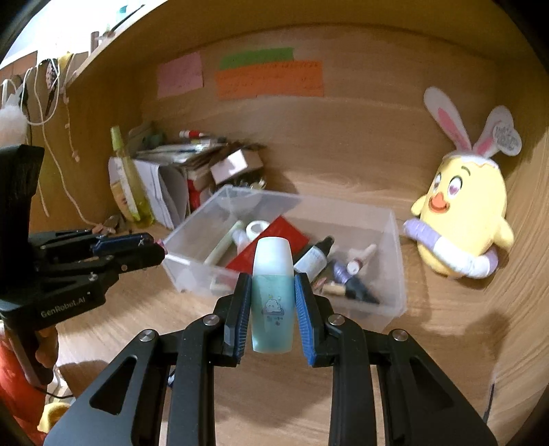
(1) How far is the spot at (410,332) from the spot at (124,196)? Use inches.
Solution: roughly 21.3 inches
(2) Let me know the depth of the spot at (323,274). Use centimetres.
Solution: roughly 25.6 centimetres
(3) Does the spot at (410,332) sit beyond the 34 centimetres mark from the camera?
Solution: no
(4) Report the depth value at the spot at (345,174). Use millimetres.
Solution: roughly 359 millimetres
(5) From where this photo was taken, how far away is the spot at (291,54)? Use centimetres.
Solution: roughly 26.5 centimetres
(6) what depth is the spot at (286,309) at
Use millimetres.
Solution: roughly 108 millimetres
